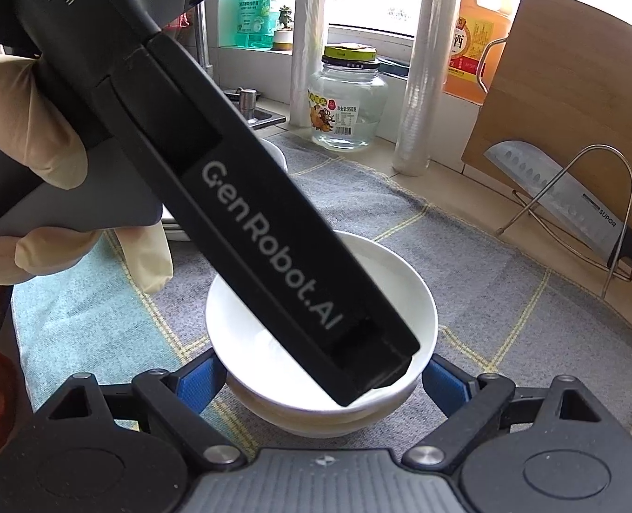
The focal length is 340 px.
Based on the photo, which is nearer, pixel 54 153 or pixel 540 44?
pixel 54 153

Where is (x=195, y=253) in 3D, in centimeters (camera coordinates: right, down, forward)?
(-10.8, -0.4, 29.7)

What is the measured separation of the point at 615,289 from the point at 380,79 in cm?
42.4

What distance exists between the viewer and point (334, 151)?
0.485 m

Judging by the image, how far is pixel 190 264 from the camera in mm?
287

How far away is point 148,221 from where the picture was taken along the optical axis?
0.361 ft

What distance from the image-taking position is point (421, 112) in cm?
39.4

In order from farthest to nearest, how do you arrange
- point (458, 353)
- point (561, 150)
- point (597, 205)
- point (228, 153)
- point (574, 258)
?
point (574, 258) > point (561, 150) > point (597, 205) > point (458, 353) > point (228, 153)

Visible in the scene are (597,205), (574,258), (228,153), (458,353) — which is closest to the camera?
(228,153)

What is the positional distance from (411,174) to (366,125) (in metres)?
0.098

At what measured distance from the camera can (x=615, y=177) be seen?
244 mm

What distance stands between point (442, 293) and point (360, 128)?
28.9 cm

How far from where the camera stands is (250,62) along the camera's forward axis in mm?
693

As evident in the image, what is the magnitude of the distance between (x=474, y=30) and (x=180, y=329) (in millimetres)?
488

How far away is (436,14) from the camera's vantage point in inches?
12.21

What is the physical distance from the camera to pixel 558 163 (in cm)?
28.8

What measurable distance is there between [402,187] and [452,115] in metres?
0.144

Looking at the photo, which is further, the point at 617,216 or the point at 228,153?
the point at 617,216

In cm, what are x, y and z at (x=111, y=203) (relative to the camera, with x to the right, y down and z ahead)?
(-6.7, -1.8, 9.8)

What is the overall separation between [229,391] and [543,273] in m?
0.319

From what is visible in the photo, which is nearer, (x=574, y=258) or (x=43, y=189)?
(x=43, y=189)

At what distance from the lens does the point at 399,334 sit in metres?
0.060

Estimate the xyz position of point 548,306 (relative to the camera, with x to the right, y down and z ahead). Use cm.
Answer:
(22.1, 4.5, 27.2)
